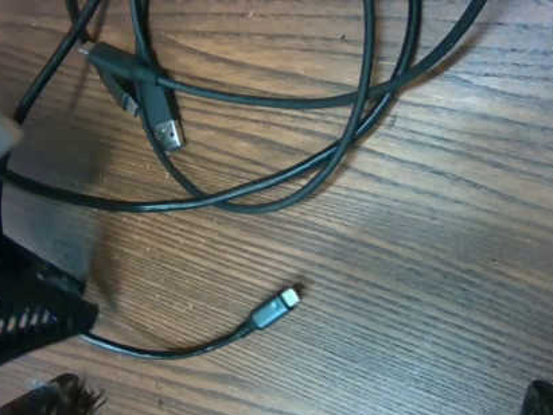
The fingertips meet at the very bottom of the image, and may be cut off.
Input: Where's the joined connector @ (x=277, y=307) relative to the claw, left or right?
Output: Left.
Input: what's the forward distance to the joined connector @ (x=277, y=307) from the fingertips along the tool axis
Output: Approx. 104mm.
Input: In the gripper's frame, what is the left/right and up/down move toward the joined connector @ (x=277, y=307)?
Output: Left: 16mm, down: 44mm.
